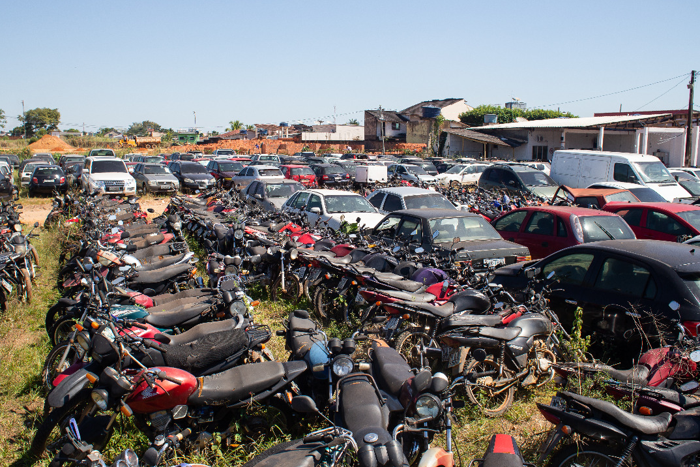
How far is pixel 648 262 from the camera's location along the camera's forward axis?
224 inches

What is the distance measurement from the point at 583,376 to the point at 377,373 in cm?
205

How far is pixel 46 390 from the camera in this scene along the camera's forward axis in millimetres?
5405

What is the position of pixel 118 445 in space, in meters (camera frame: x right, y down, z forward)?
(-2.01, 1.84, 4.61)

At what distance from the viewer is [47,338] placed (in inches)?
279

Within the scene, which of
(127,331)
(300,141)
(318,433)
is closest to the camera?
(318,433)

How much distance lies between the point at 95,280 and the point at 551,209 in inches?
290

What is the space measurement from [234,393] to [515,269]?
4660 millimetres

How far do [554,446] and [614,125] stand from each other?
110 ft

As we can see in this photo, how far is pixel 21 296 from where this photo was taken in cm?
845

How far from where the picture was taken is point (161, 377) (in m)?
3.98

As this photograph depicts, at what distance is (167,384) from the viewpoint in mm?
4048

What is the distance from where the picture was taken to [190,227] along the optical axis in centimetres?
1351

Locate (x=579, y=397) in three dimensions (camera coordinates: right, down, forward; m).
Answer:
(1.57, 1.12, 3.75)

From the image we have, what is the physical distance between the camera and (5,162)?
91.5ft

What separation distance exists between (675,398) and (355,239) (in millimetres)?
5766

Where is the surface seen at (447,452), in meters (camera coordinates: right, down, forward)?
(0.62, 1.40, 3.49)

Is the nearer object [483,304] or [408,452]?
[408,452]

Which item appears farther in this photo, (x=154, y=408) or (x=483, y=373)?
(x=483, y=373)

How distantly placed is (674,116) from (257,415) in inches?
1369

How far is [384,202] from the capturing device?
12.5m

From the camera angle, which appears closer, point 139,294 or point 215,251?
point 139,294

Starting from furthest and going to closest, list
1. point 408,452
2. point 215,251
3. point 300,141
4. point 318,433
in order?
point 300,141 > point 215,251 > point 408,452 > point 318,433
